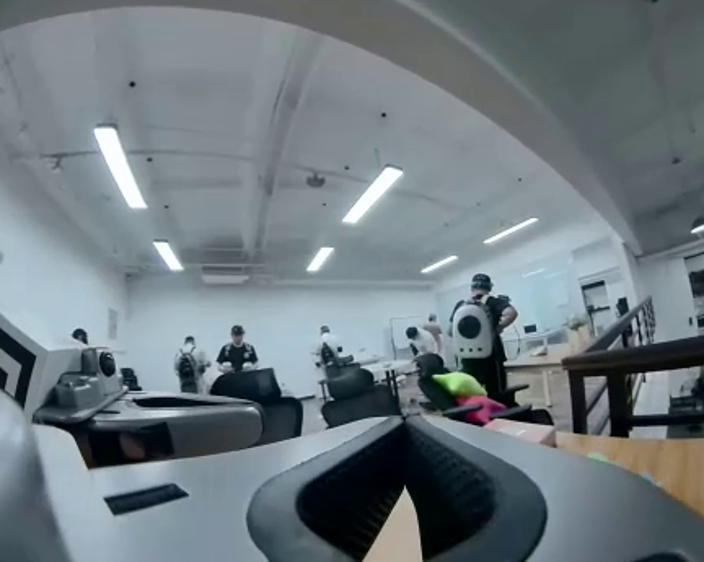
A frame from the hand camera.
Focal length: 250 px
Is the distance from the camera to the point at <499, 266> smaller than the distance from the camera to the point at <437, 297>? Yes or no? Yes
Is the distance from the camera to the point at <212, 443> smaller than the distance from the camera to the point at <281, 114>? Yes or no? Yes
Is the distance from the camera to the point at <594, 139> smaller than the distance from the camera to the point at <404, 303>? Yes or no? Yes
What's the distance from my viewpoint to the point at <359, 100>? About 242 cm
